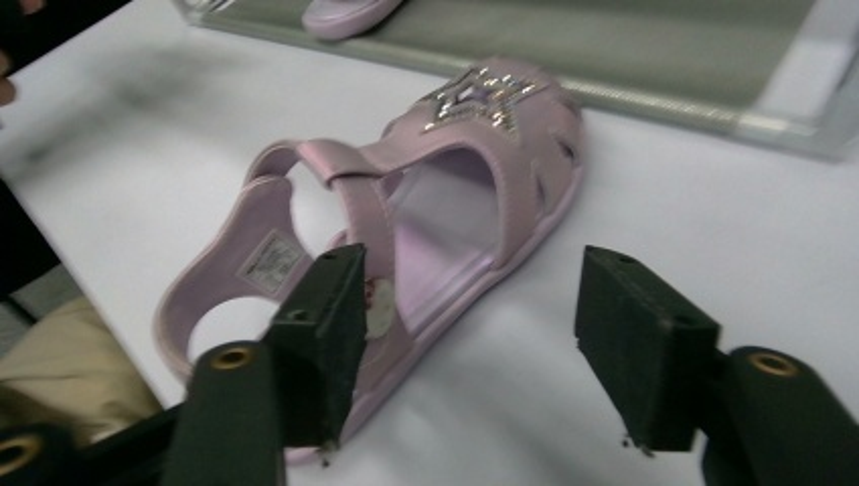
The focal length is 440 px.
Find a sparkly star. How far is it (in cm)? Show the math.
Location: (481, 96)
Opposite edges: (422, 99), (515, 101)
Size in pixels = sqrt((515 - 422)^2 + (101 - 99)^2) = 93 px
Real size: about 3.4 cm
Depth = focal length * real size / size in pixels = 440 * 3.4 / 93 = 16.1 cm
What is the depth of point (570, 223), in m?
0.169
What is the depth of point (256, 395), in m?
0.057
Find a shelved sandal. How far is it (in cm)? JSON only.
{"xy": [454, 191], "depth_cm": 19.5}
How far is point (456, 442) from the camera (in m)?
0.136
